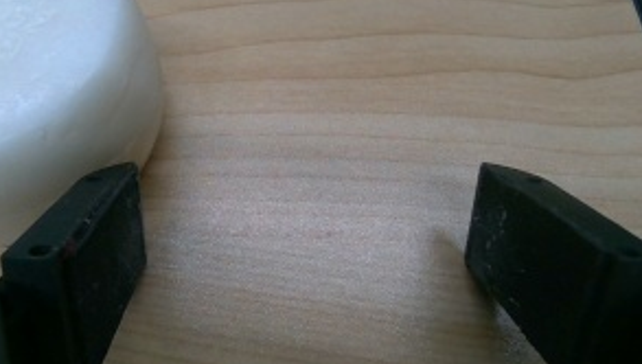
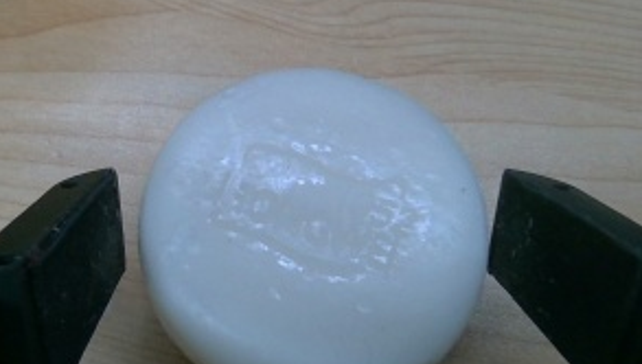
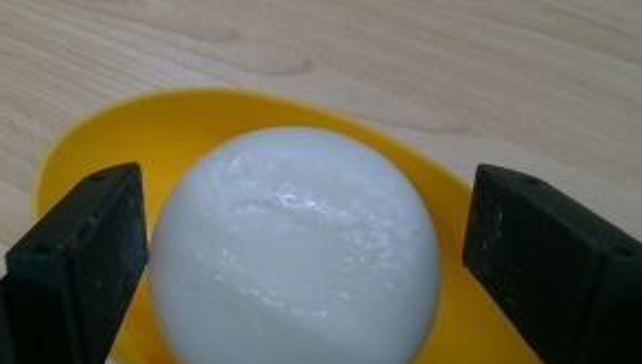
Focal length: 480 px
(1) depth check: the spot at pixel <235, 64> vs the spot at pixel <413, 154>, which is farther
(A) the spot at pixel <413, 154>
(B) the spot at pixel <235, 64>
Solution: (B) the spot at pixel <235, 64>
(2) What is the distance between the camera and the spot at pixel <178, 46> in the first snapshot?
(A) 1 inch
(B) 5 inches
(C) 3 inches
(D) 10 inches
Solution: (B) 5 inches
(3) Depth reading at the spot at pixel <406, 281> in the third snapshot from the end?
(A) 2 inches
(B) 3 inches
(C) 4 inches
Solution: (C) 4 inches
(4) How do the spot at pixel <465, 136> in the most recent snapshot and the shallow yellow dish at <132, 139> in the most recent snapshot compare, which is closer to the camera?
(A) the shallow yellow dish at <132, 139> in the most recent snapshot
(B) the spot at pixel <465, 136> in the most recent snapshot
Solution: (A) the shallow yellow dish at <132, 139> in the most recent snapshot
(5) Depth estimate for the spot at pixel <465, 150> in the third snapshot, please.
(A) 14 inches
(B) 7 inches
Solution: (B) 7 inches
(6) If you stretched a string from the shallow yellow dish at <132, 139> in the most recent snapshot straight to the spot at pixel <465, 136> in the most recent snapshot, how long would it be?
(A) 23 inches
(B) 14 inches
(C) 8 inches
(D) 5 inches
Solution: (D) 5 inches
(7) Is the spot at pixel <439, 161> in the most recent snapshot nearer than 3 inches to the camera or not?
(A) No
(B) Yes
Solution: (A) No
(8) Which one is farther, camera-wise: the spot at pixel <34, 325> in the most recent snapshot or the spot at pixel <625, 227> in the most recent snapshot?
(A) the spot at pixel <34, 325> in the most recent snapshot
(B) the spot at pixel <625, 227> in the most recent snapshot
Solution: (B) the spot at pixel <625, 227> in the most recent snapshot
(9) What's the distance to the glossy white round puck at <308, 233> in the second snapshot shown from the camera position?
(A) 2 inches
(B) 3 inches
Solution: (B) 3 inches
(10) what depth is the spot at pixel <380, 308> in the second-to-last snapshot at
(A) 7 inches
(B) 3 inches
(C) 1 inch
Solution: (B) 3 inches
